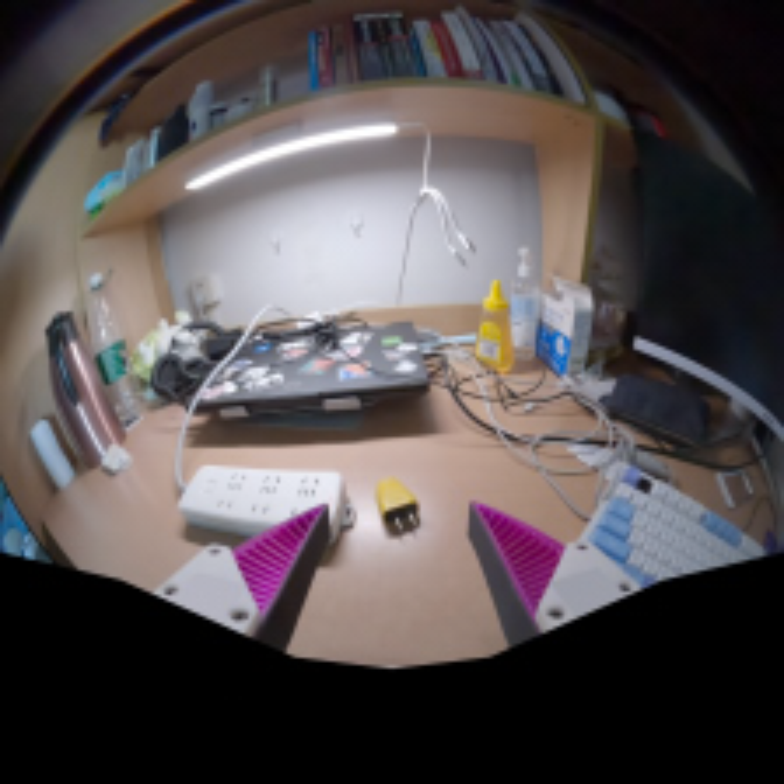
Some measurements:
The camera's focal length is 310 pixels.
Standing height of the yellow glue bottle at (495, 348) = 13.4 centimetres
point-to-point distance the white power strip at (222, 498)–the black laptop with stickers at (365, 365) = 25.0 centimetres
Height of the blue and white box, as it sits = 14.2 centimetres
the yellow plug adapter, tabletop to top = 2.1 centimetres
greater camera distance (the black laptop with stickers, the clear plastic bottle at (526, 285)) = The clear plastic bottle
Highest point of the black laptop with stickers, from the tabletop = 6.2 centimetres
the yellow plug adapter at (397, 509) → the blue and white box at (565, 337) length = 38.0 centimetres
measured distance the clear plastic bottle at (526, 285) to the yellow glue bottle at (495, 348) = 14.2 centimetres
